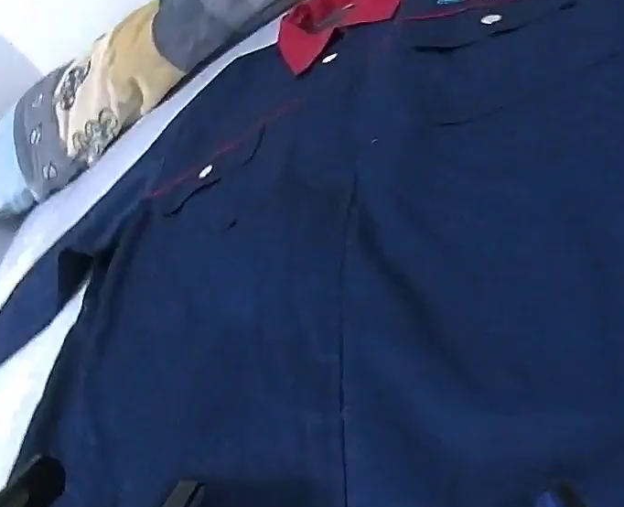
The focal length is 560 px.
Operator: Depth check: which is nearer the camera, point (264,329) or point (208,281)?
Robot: In the comparison between point (264,329) and point (208,281), the closer to the camera is point (264,329).
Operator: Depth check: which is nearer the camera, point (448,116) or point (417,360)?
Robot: In the comparison between point (448,116) and point (417,360), the closer to the camera is point (417,360).
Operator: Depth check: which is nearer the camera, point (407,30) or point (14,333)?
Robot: In the comparison between point (407,30) and point (14,333), the closer to the camera is point (407,30).
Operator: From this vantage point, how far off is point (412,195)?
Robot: The depth of point (412,195) is 28.4 cm.
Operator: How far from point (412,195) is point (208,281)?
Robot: The distance from point (208,281) to point (412,195) is 15.2 cm.
